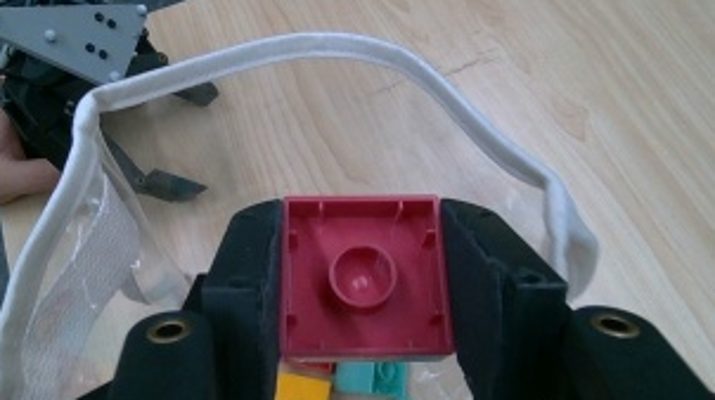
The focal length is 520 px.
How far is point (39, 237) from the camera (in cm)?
14.9
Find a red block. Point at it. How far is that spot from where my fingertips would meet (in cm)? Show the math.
Where the fingertips would meet: pixel (359, 233), depth ≈ 11.2 cm
Red block: pixel (363, 256), depth ≈ 9.4 cm
Forward = object depth - fingertip depth = 9.4 - 11.2 = -1.8 cm
Right of the fingertips ≈ -0.1 cm
Down from the fingertips ≈ 0.3 cm
Distance = √(forward² + right² + down²) = √((-1.8)² + (-0.1)² + 0.3²) = 1.8 cm
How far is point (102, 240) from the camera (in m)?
0.196
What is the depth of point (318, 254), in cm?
9.6
